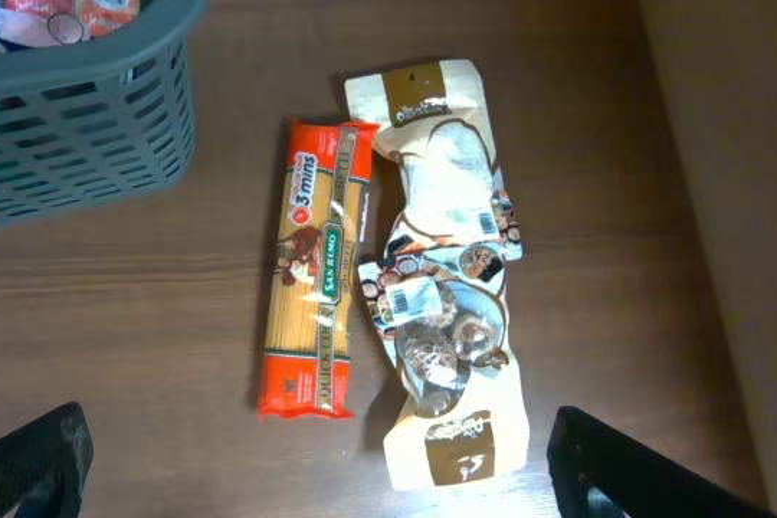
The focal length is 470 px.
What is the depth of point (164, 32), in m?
0.215
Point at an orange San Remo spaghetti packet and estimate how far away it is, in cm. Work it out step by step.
Position in the image: (323, 213)
Endpoints: (305, 415), (330, 127)
Apparent size = √((330 − 305)² + (415 − 127)²) = 289 px
Physical size ≈ 28.0 cm
Depth = focal length × physical size ÷ apparent size = 470 × 28.0 ÷ 289 = 45.5 cm
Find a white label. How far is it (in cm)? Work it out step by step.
Position in the image: (413, 295)
Endpoints: (390, 306), (437, 293)
Apparent size = √((437 − 390)² + (306 − 293)²) = 49 px
Physical size ≈ 4.9 cm
Depth = focal length × physical size ÷ apparent size = 470 × 4.9 ÷ 49 = 47.0 cm
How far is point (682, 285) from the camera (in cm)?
53.2
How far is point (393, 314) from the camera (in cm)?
46.3
